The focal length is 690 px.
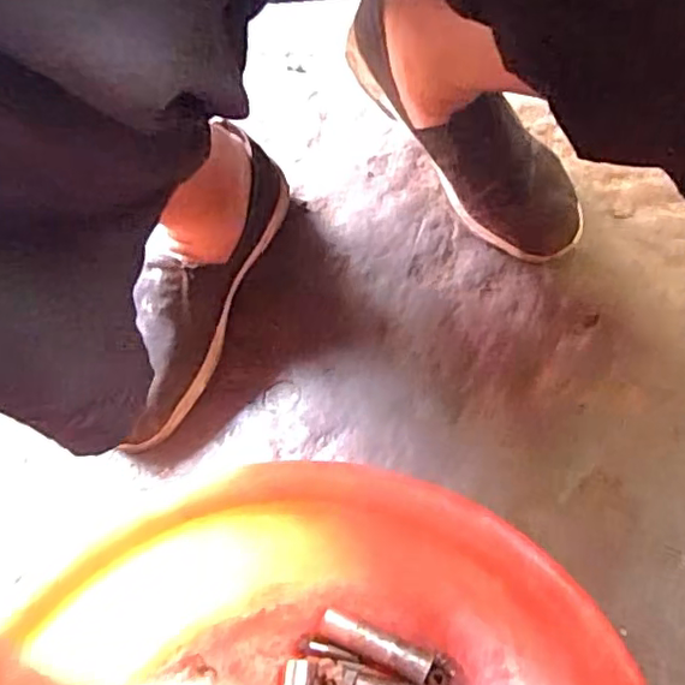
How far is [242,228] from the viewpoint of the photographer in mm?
567

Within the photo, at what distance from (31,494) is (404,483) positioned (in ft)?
1.045

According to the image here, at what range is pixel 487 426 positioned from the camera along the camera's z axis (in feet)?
1.747

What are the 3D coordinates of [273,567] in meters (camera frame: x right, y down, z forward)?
(-0.045, 0.147, 0.442)

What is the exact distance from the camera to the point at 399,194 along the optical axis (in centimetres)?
66.5

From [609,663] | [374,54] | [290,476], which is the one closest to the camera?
[609,663]

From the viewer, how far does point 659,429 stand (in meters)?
0.517

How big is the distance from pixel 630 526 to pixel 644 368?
0.137 m

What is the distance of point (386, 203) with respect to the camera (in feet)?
2.173

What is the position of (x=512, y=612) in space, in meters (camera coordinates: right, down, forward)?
(0.099, 0.156, 0.381)

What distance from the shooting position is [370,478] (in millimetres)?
387

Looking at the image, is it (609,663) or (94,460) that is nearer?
(609,663)

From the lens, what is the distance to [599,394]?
21.25 inches

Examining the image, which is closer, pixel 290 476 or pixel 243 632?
pixel 290 476

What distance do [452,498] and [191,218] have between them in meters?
0.286

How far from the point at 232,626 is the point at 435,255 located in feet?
1.176

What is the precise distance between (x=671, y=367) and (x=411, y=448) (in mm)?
223

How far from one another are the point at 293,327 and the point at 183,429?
0.416 ft

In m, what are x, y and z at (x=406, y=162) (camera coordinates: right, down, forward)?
(0.064, -0.173, 0.691)

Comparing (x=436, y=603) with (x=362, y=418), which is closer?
(x=436, y=603)

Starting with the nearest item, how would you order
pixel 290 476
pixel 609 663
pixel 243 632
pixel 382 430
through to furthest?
pixel 609 663
pixel 290 476
pixel 243 632
pixel 382 430

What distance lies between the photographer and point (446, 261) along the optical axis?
0.624 m

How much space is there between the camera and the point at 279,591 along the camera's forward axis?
0.451 metres
